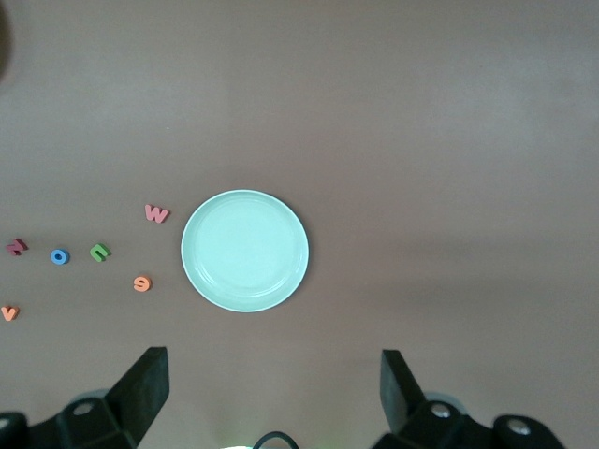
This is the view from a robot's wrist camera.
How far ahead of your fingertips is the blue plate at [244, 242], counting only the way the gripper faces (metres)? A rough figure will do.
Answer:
0.42 metres
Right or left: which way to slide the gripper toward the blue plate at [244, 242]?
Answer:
Left
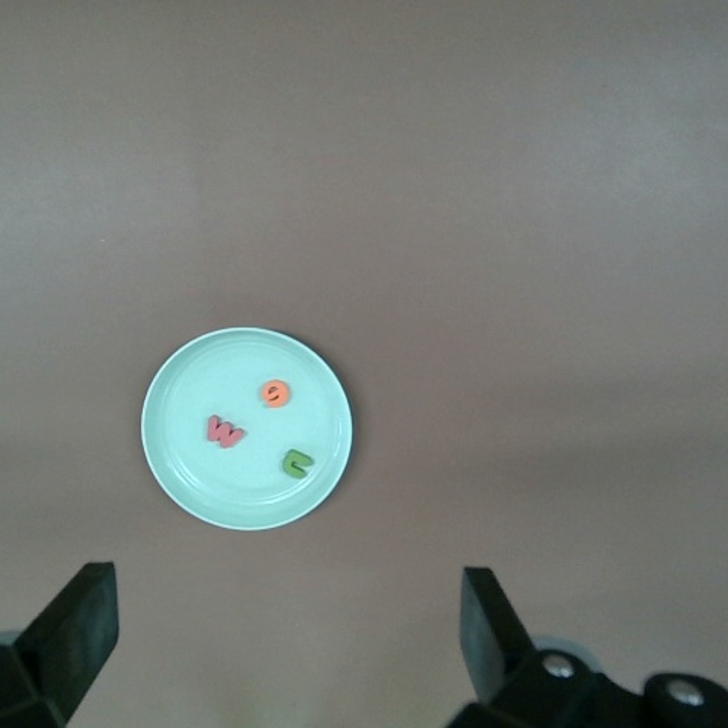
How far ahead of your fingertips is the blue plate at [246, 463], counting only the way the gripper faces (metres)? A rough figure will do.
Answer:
0.41 metres
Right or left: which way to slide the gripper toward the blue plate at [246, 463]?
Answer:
Left
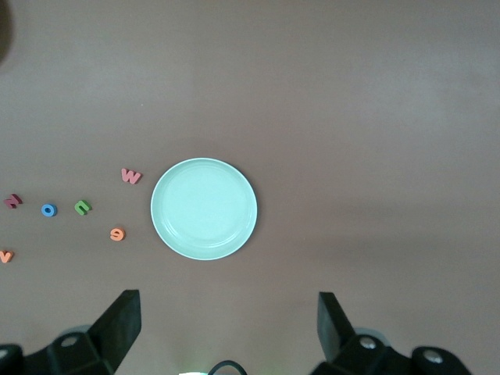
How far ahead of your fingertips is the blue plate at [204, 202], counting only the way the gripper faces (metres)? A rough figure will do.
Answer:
0.42 metres
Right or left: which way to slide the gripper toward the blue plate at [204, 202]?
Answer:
Left
